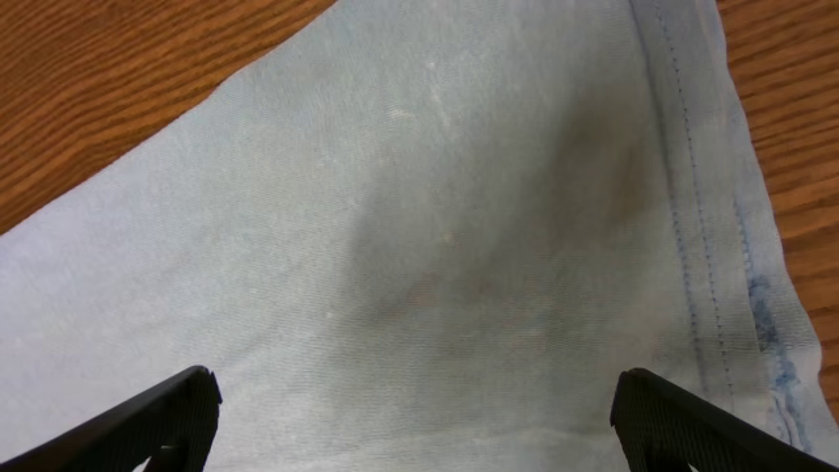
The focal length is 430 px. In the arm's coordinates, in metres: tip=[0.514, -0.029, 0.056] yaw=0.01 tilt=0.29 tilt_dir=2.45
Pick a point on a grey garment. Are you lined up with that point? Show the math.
Grey garment: at (441, 227)
Spot straight below the gripper: (453, 294)
Error right in the picture ~ -0.005 m
Error up in the picture ~ 0.024 m
Picture right, in the arm's axes = (cos(yaw), sin(yaw)) = (cos(0.01), sin(0.01)) = (1.000, 0.010)
Picture up, in the arm's axes = (-sin(yaw), cos(yaw)) = (-0.010, 1.000)
Move = error right * picture right + error up * picture up = -0.005 * (1.000, 0.010) + 0.024 * (-0.010, 1.000) = (-0.005, 0.024) m
Goal = tip + move = (0.514, -0.029) + (-0.005, 0.024) = (0.509, -0.005) m
Distance to move = sqrt((-0.005)**2 + 0.024**2) = 0.025 m
Lined up (within 0.02 m)? 0.025 >= 0.02, so no
